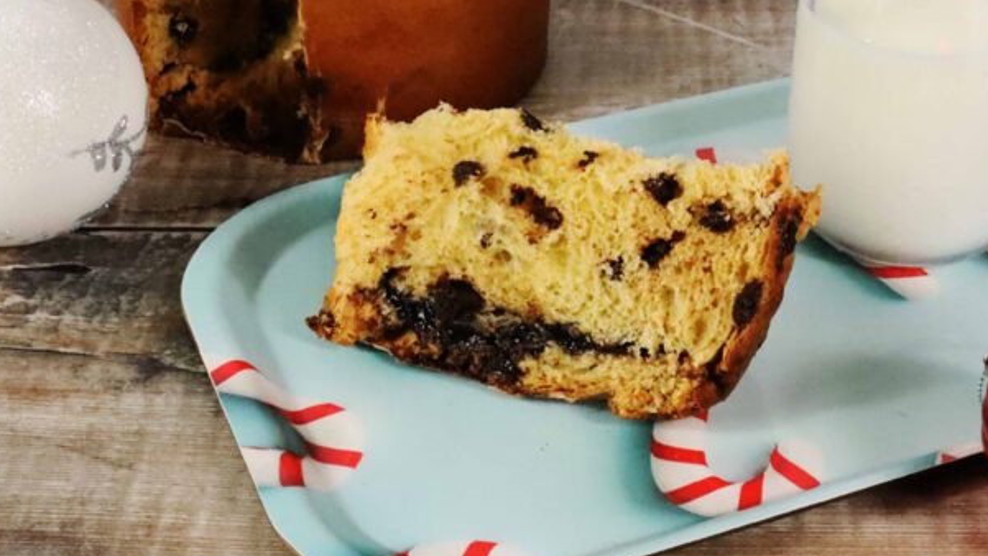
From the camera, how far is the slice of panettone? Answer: approximately 68.0 cm
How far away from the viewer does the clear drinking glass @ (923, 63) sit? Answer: approximately 67.7 cm
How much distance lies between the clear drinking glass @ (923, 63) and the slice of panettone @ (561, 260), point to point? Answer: approximately 10.9 cm
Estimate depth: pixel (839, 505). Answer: approximately 64.4 cm
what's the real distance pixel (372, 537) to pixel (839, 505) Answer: approximately 11.8 cm
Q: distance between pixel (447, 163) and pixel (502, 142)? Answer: approximately 1.6 cm
